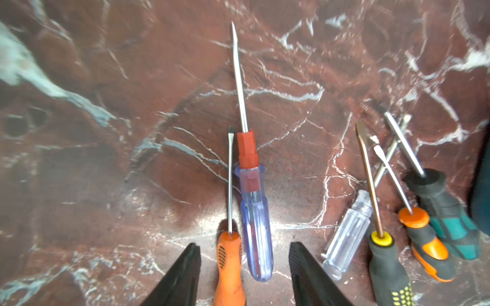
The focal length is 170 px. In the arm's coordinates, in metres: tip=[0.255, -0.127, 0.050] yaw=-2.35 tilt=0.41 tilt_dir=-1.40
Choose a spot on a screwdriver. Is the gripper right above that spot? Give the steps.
Screwdriver: at (254, 206)
Going straight down, the gripper lands at: (232, 215)
Gap right in the picture ≈ 0.013 m
Gap up in the picture ≈ 0.010 m
Picture right, in the arm's axes = (cos(yaw), sin(yaw)) = (cos(-2.35), sin(-2.35)) = (-0.703, -0.711)
Picture up, in the arm's axes = (-sin(yaw), cos(yaw)) = (0.711, -0.703)
Move = gap right × picture right + gap up × picture up = 0.013 × (-0.703, -0.711) + 0.010 × (0.711, -0.703) = (-0.002, -0.016) m
Target = tip + move = (0.255, -0.127) + (-0.002, -0.016) = (0.253, -0.143) m
Length of the move = √((-0.002)² + (-0.016)²) = 0.016 m
Lined up (within 0.02 m)? 0.016 < 0.02, so yes
